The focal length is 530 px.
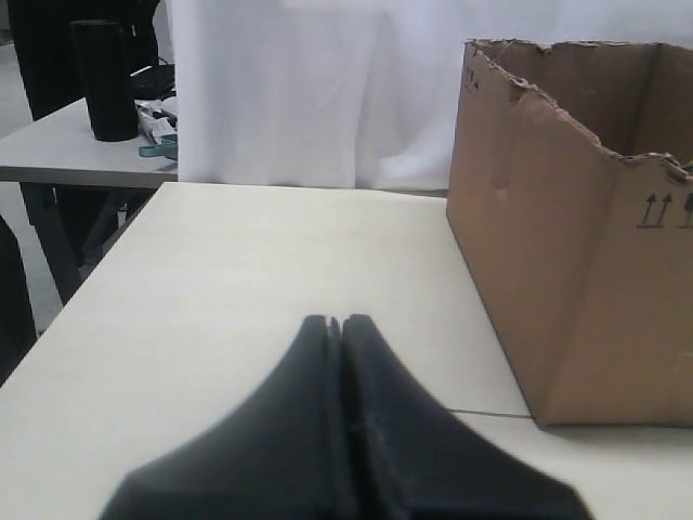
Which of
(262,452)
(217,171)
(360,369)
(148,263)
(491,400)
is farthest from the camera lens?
(217,171)

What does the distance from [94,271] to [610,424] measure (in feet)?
1.55

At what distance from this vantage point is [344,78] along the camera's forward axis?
0.64 metres

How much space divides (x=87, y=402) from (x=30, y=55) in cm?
129.5

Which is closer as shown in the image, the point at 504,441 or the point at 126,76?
the point at 504,441

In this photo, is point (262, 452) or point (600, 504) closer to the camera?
point (262, 452)

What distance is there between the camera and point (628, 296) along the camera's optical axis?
318 millimetres

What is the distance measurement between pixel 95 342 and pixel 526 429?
1.116 feet

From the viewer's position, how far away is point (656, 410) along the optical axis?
1.209ft

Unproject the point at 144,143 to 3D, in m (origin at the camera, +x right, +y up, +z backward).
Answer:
(-0.325, 0.150, -0.872)

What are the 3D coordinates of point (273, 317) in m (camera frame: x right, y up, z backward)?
(-0.063, -0.073, -0.475)

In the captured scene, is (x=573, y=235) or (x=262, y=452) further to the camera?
(x=573, y=235)

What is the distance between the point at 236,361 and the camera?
42.5 centimetres

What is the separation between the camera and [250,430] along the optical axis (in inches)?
2.75

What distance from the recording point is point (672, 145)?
21.52 inches

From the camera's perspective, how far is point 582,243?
31.3 centimetres

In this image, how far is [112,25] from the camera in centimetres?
82.0

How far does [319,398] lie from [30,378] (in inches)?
16.01

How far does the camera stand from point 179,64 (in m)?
0.65

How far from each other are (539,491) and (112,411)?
38.6cm

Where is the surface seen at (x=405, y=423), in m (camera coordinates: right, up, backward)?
(0.008, -0.025, -0.072)

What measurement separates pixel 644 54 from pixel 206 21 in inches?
19.12

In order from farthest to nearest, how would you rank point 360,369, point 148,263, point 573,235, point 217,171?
point 217,171, point 148,263, point 573,235, point 360,369
